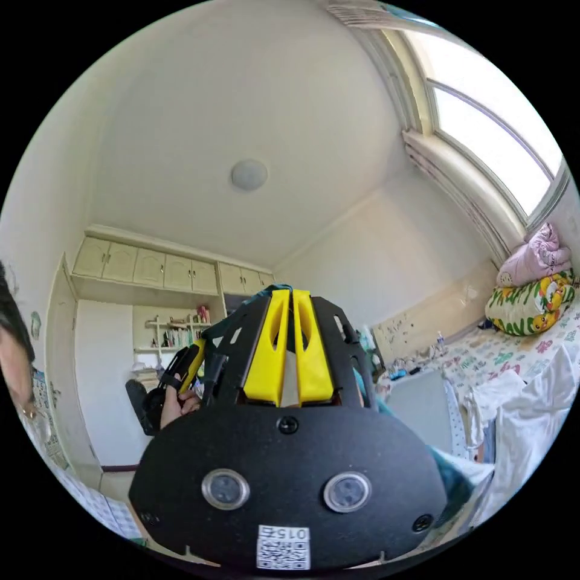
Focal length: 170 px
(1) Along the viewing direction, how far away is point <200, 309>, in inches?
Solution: Roughly 133.4 inches.
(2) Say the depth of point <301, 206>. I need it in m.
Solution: Roughly 3.056 meters.
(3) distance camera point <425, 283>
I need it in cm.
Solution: Roughly 236.9 centimeters.
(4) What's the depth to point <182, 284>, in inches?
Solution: Roughly 109.3 inches.
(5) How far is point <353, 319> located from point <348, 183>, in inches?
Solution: Roughly 101.9 inches.
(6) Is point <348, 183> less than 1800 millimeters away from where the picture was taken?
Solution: No.
